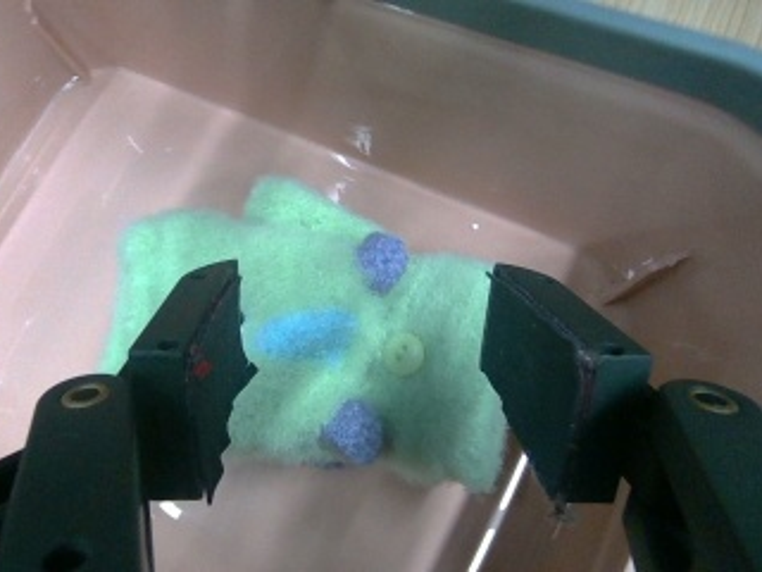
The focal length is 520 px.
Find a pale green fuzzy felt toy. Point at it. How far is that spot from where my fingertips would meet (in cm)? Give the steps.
Where the fingertips would meet: pixel (363, 316), depth: about 11.2 cm
Pale green fuzzy felt toy: pixel (367, 392), depth: about 13.5 cm
Forward = object depth - fingertip depth = 13.5 - 11.2 = 2.3 cm
Right of the fingertips: about 0.3 cm
Down from the fingertips: about 2.1 cm
Distance = sqrt(forward^2 + right^2 + down^2) = sqrt(2.3^2 + 0.3^2 + 2.1^2) = 3.1 cm
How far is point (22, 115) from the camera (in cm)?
21.8
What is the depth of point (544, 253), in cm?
17.1
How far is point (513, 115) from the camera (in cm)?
13.1
